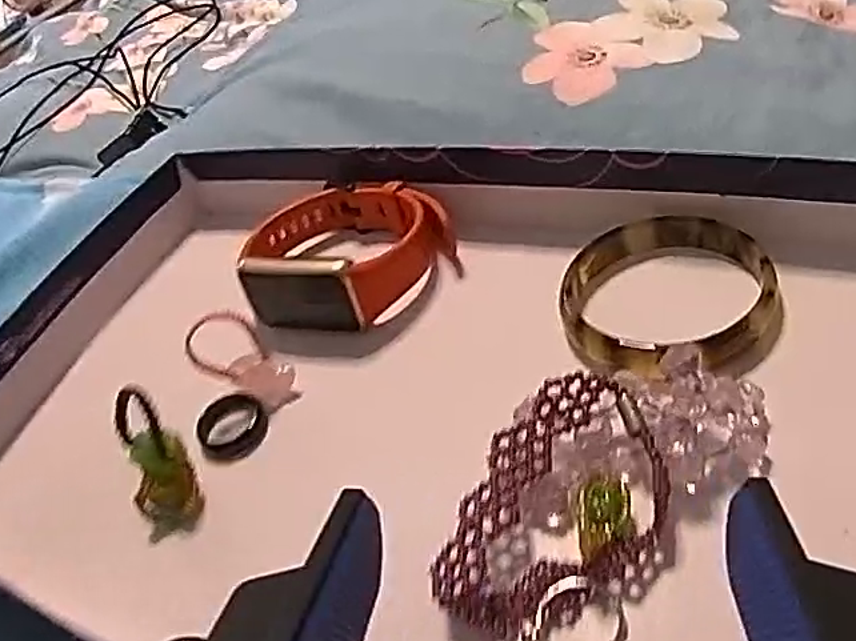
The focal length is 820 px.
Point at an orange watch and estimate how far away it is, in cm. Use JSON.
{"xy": [312, 292], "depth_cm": 24.2}
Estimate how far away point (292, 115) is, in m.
0.522
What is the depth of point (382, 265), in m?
0.243
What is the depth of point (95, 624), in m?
0.181
